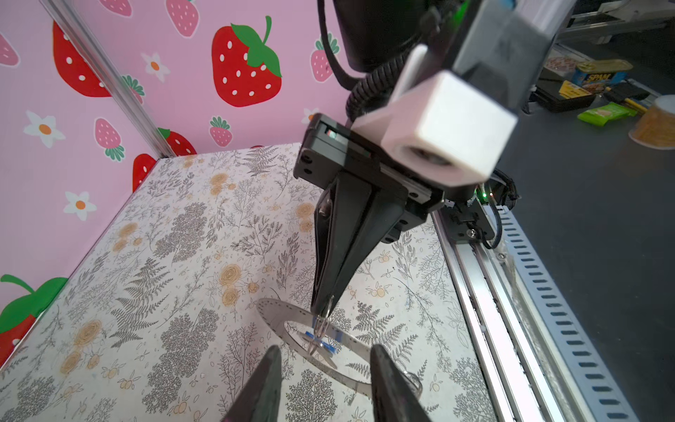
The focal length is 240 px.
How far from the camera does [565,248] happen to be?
0.363m

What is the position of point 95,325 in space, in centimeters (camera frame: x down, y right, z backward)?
(16.4, -39.2, -39.8)

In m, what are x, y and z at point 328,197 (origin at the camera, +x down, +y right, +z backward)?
(-0.016, 0.001, -0.169)

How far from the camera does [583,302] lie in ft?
1.035

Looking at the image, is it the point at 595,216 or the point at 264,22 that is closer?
the point at 595,216

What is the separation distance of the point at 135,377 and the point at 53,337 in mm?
197

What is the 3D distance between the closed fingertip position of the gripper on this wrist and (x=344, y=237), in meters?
0.064

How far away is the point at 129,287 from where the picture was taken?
437mm

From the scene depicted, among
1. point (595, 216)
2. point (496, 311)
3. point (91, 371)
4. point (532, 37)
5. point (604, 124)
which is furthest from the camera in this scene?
point (604, 124)

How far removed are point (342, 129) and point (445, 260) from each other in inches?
12.63

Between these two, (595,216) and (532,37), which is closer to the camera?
(532,37)

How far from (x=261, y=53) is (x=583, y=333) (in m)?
0.745

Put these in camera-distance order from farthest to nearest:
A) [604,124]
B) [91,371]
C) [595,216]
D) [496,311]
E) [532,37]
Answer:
[604,124] → [595,216] → [91,371] → [496,311] → [532,37]

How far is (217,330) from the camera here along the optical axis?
36.4cm

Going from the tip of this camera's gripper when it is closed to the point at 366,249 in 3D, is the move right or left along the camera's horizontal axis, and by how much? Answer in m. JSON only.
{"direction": "right", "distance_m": 0.024}

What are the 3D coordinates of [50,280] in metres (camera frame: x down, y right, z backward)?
(0.108, -0.550, -0.467)

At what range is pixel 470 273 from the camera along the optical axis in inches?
14.26

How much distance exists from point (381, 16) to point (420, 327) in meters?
0.327

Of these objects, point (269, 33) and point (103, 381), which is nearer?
point (103, 381)

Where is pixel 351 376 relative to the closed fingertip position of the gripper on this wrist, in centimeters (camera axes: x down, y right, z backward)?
(13.4, 3.2, -20.8)

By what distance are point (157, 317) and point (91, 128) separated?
0.483m

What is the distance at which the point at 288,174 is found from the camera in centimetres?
57.4

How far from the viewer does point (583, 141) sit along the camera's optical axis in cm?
49.5

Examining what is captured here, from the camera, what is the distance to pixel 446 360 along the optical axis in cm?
29.9

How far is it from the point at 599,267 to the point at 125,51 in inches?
39.70

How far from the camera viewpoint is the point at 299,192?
53.1cm

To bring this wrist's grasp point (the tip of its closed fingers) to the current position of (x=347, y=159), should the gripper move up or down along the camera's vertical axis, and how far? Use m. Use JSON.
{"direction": "up", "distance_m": 0.086}
